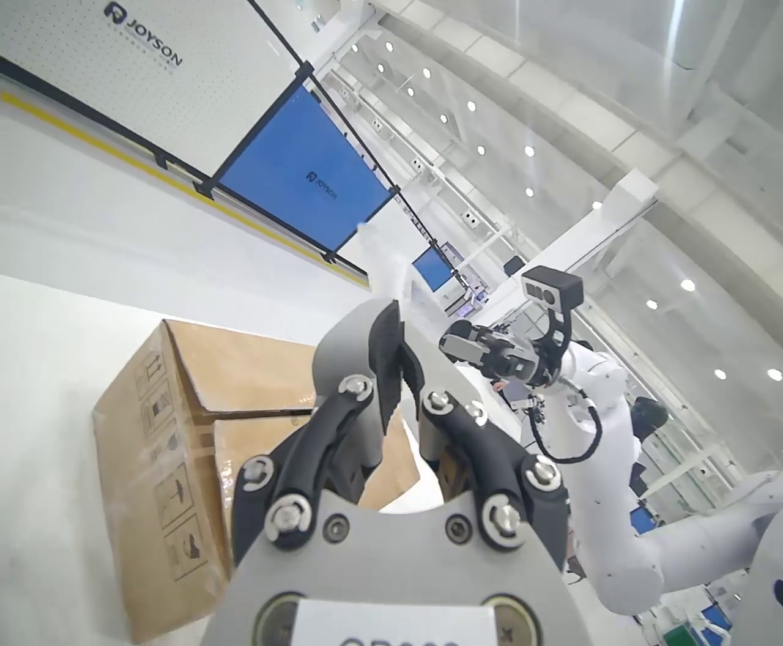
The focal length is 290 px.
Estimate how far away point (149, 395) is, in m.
0.251
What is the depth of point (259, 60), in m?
1.630
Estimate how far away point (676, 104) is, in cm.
350.8
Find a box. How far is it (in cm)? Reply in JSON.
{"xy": [197, 386], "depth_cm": 22.7}
